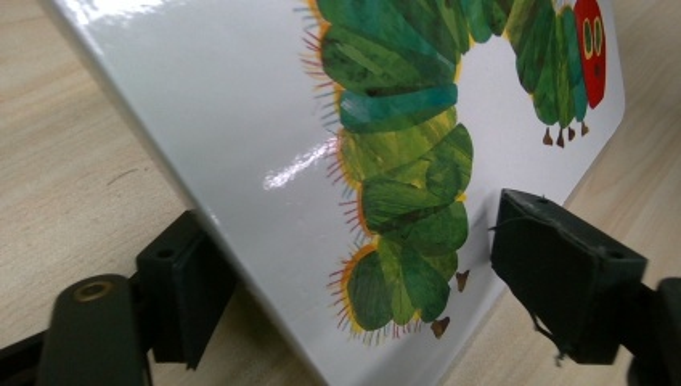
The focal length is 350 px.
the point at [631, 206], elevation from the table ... 0.0cm
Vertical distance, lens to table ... 11.2cm
